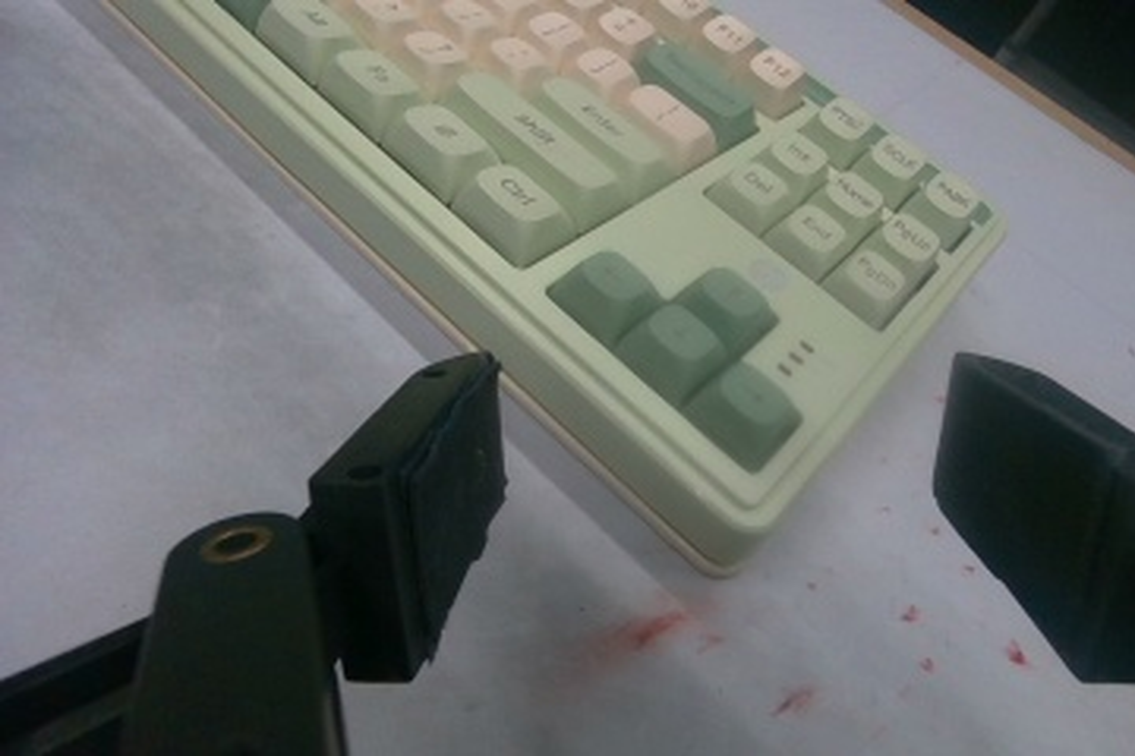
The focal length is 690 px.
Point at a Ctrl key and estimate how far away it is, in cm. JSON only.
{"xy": [502, 206], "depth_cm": 14.6}
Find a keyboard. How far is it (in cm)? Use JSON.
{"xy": [657, 218], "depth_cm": 16.7}
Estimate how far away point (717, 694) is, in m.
0.128
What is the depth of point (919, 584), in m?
0.158
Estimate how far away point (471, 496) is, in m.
0.087
